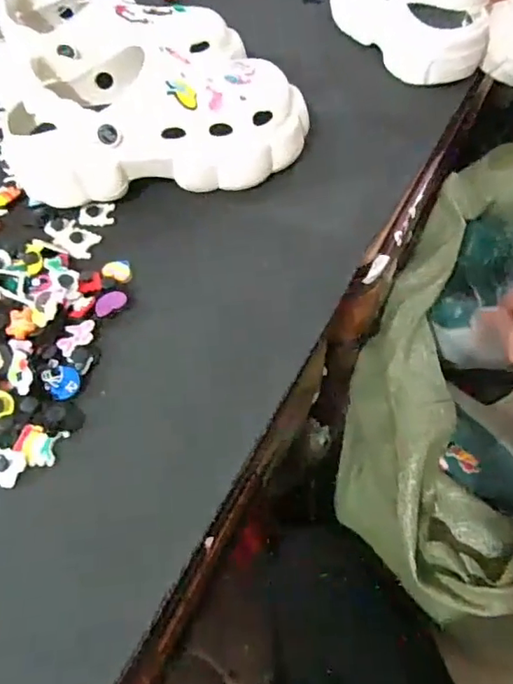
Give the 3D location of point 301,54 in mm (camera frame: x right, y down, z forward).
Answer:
(55, -353, 646)

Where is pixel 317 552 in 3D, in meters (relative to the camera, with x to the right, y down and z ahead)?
(0.067, 0.229, 0.609)

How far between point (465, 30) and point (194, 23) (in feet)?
0.920

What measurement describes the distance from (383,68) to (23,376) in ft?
1.660

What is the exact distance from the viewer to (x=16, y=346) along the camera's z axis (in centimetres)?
38.3

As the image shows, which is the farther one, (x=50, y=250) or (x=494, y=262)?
(x=494, y=262)

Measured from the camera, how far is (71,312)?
40.9cm

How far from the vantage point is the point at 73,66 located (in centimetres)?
52.3

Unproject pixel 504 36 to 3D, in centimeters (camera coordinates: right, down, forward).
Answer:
(27.6, -34.0, 58.4)

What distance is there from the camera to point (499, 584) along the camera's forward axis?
1.513 feet

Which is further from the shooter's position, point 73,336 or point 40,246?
point 40,246

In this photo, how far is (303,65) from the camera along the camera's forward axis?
2.057 feet

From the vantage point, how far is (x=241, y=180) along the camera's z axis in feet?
1.566

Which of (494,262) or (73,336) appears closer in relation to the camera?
(73,336)

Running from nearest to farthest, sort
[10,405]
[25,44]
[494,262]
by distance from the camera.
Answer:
[10,405], [25,44], [494,262]

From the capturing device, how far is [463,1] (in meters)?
0.541

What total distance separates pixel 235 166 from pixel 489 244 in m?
0.331

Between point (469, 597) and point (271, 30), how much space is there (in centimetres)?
68.1

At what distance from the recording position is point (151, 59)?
0.449 metres

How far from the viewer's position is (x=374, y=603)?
592 mm

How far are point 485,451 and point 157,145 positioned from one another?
43.5cm

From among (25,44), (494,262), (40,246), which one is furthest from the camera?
(494,262)

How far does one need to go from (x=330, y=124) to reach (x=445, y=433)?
0.322m
